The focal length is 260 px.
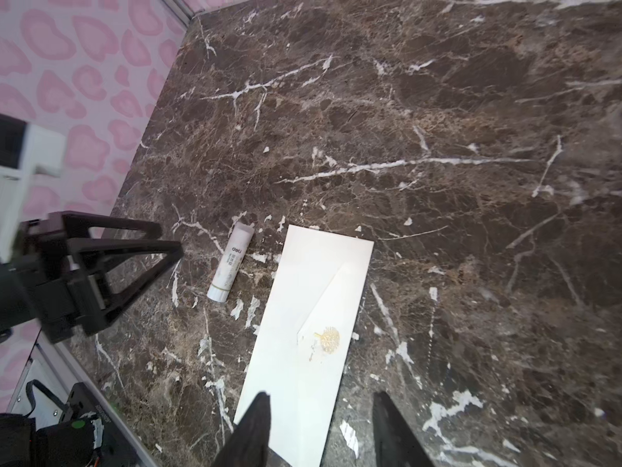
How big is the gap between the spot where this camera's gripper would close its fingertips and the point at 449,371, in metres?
0.175

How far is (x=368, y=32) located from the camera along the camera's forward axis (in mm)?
348

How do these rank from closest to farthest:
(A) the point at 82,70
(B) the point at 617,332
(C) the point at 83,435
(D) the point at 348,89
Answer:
(B) the point at 617,332 < (D) the point at 348,89 < (C) the point at 83,435 < (A) the point at 82,70

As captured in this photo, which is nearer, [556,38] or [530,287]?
[530,287]

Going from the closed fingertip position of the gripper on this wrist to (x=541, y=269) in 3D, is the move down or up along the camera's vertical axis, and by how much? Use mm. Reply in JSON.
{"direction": "up", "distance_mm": 24}

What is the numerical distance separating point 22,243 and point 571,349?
0.403m

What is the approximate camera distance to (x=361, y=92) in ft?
1.079

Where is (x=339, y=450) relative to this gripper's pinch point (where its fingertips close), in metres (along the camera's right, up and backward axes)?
(0.025, -0.136, -0.146)

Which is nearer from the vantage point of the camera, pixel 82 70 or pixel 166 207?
pixel 166 207

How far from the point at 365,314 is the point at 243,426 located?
7.89 inches

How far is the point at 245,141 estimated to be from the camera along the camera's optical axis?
412 mm

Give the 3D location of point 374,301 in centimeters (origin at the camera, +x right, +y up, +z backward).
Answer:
(6.4, -6.3, -25.8)

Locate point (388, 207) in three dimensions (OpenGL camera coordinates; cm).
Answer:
(8.2, 2.6, -27.5)

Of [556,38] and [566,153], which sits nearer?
[566,153]

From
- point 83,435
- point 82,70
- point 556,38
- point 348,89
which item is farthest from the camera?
point 82,70

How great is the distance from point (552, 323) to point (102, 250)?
338mm

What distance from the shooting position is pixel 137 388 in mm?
390

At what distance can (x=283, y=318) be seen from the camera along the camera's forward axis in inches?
11.79

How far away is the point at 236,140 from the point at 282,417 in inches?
14.28

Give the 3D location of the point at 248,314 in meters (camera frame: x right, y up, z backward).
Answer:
(-0.077, -0.095, -0.329)

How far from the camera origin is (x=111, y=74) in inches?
23.00

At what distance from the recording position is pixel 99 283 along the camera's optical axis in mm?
201

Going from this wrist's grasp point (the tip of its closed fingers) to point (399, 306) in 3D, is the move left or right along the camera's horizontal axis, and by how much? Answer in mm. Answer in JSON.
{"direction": "right", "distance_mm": 82}

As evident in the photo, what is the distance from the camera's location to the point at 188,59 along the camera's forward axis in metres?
0.570

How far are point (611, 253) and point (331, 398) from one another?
9.89 inches

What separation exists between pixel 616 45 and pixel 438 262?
225 millimetres

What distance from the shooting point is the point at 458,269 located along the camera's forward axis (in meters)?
0.229
